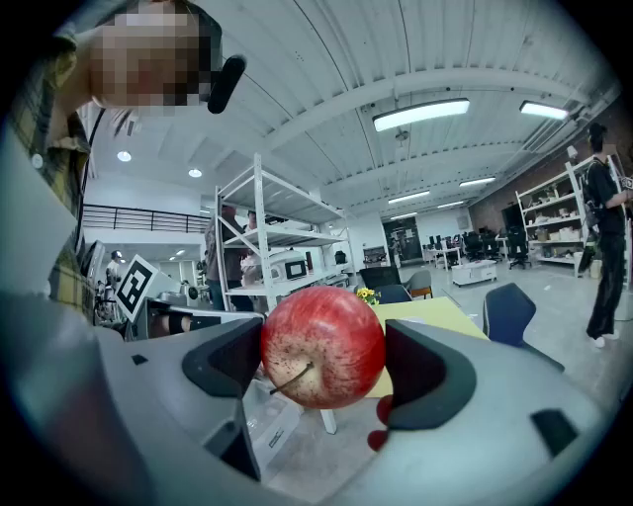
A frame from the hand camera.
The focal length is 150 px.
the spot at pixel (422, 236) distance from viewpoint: 5.01 m
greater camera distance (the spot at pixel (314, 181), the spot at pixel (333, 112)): the spot at pixel (314, 181)
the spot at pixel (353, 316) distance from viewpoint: 0.07 m
